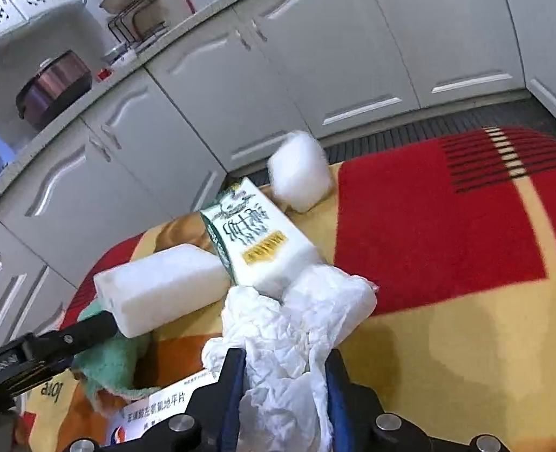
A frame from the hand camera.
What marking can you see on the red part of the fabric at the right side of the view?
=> The red part has thin dark stripes running across it.
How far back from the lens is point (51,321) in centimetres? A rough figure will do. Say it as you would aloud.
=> sixty-eight centimetres
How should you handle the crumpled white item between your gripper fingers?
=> Hold it with a light but steady grip, since it looks thin and could tear or slip.
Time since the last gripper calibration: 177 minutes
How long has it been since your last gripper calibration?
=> It has been 177 minutes since my last gripper calibration.
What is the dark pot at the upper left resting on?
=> The dark pot is resting on the kitchen counter.
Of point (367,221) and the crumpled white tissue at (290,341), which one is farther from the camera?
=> point (367,221)
